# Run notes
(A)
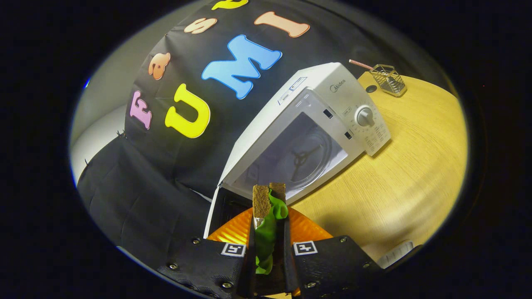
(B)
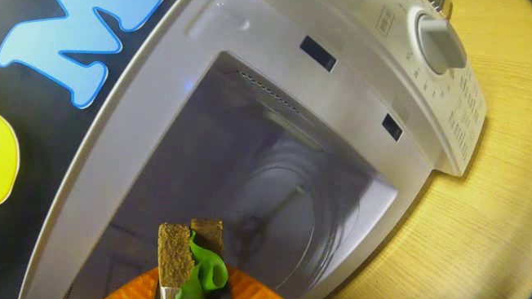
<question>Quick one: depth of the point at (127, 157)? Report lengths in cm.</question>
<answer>10.2 centimetres.</answer>
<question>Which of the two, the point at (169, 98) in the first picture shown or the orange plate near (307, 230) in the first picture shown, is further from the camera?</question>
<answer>The point at (169, 98) in the first picture shown.</answer>
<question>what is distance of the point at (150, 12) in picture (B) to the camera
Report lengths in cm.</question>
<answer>45.0 centimetres.</answer>
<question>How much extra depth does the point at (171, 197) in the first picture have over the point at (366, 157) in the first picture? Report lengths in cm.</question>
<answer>47.9 centimetres.</answer>
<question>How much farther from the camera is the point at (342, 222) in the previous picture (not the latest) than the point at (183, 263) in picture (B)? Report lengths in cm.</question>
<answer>13.6 centimetres.</answer>
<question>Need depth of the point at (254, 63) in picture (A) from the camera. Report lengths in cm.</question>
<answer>49.6 centimetres.</answer>
